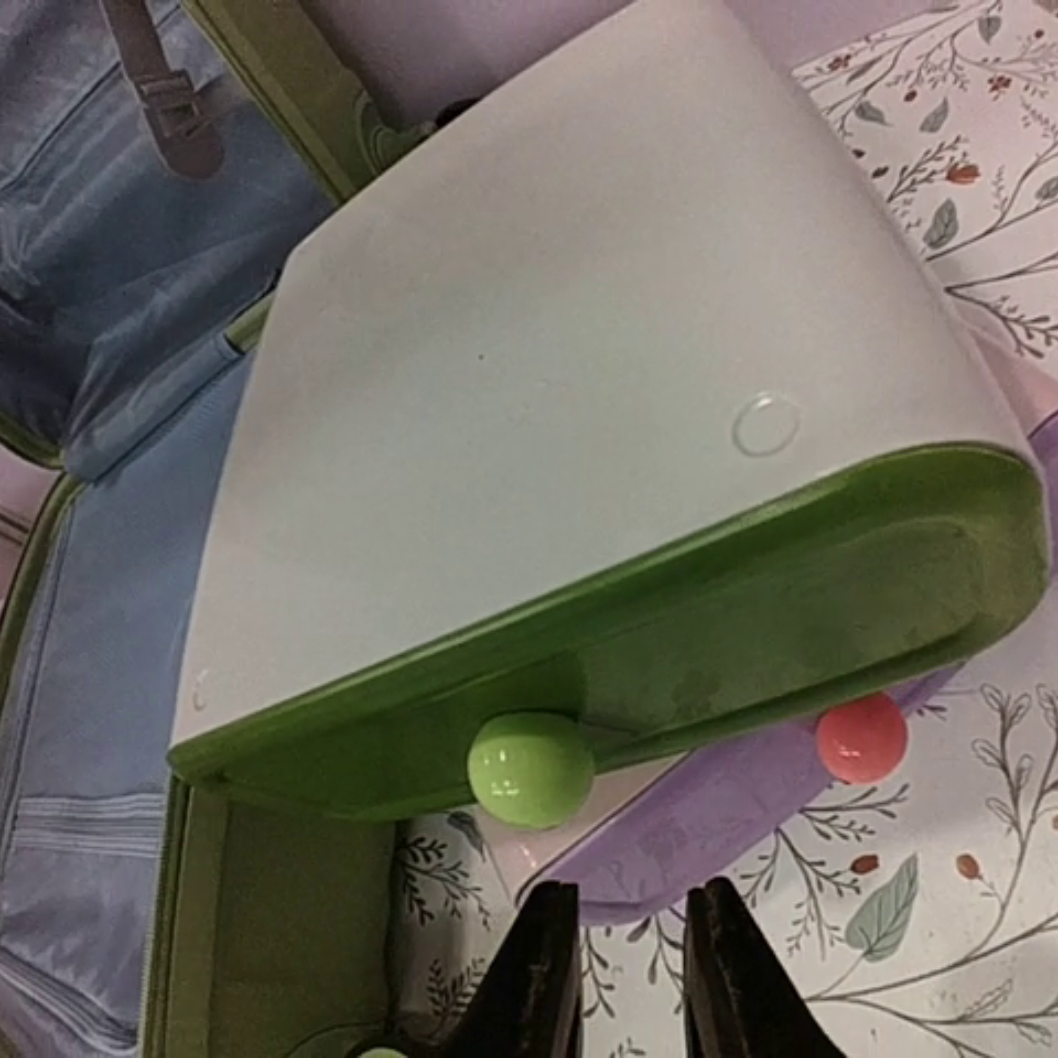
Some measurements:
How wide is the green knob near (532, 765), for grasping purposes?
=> 0.9 inches.
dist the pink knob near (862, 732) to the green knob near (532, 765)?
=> 3.4 inches.
